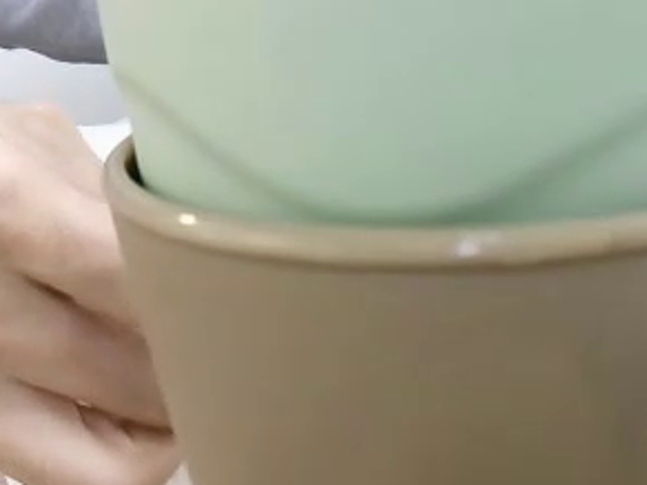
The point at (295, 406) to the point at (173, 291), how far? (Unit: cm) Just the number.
1.5

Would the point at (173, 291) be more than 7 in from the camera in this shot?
no

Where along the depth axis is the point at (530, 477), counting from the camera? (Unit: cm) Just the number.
6.5

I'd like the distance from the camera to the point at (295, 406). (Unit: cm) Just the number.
6.8

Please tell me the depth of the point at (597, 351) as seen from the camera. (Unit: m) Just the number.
0.060

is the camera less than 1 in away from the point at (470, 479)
no

